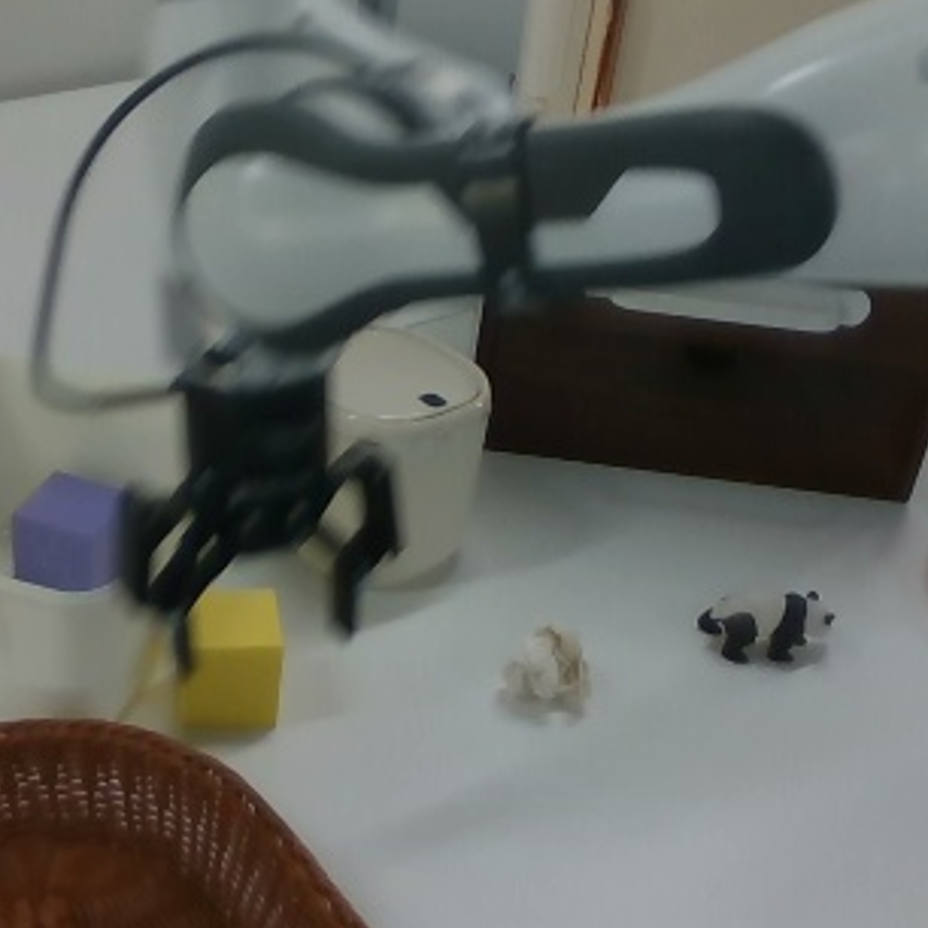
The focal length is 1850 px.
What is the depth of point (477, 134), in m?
0.662
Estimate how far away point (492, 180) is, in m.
0.652
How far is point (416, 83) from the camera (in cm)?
74.5
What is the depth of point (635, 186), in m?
0.631
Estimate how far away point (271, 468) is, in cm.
87.2
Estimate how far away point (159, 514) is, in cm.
88.4
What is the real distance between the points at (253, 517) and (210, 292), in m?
0.202
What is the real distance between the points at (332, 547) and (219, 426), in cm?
10.2
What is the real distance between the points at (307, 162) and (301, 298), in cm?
5.1
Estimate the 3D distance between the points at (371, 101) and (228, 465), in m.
0.215
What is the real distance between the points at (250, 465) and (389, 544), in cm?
11.3
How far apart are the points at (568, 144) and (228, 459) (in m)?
0.286
